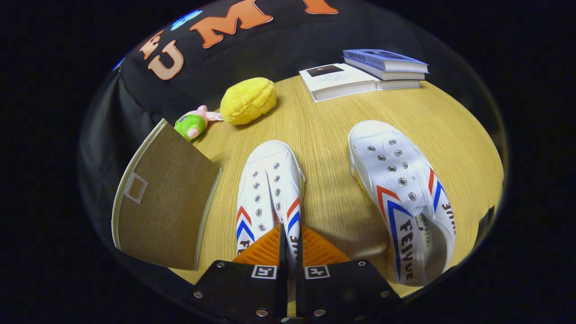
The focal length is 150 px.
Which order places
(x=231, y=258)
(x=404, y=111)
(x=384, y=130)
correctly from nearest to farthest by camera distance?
(x=384, y=130), (x=231, y=258), (x=404, y=111)

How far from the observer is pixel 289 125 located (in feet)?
0.94

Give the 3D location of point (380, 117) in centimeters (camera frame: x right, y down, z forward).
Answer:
(15.0, -9.9, 20.4)

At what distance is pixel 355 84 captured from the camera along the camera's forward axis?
257 millimetres

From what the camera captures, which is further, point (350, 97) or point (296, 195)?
point (350, 97)

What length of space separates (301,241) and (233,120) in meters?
0.32

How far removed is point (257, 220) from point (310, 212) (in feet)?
0.20

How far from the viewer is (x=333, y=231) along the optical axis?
140 mm

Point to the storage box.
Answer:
(164,211)

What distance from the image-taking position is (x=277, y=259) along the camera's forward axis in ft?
0.28

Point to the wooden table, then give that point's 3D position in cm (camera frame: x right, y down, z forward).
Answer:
(333, 130), at (6.7, -7.0, 22.9)

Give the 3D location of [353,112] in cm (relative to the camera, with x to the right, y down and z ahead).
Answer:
(11.3, -11.7, 23.7)

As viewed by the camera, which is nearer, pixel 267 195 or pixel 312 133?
pixel 267 195

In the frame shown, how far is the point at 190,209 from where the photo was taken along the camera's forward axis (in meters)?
0.19

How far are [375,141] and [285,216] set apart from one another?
0.12 m

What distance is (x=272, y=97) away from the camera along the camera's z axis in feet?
1.03

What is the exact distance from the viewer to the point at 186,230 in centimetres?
17.0

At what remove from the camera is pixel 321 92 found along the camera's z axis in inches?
11.14

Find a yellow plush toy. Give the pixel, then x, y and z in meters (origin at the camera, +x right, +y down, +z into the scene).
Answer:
(248, 100), at (-0.096, -0.170, 0.284)

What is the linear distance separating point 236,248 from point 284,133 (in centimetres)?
24.0
